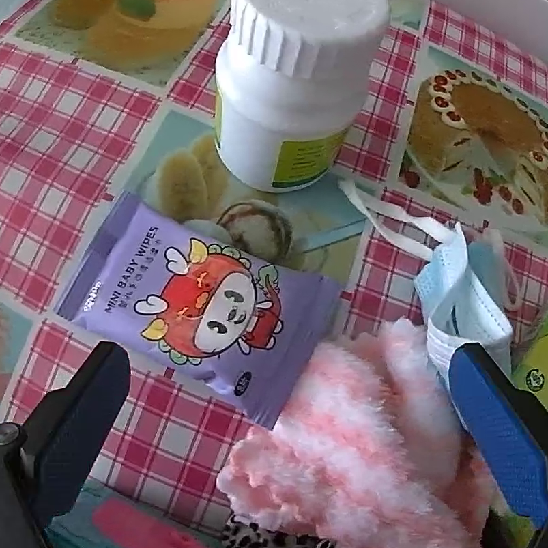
**Question:** Consider the purple baby wipes pack at x=237, y=321. Is the pink fluffy cloth at x=370, y=463 to its right or its left in the image?
(A) left
(B) right
**Answer:** (B) right

**Question:** In the picture, does the path from the purple baby wipes pack at x=237, y=321 to the white bottle at x=309, y=13 go down or up?
(A) up
(B) down
**Answer:** (A) up

**Question:** Is the purple baby wipes pack at x=237, y=321 skinnier than 10 centimetres?
(A) No
(B) Yes
**Answer:** (B) Yes

**Question:** Image-space vertical direction needed to move the white bottle at x=309, y=13 onto the pink fluffy cloth at x=370, y=463: up or down?
(A) up
(B) down
**Answer:** (B) down

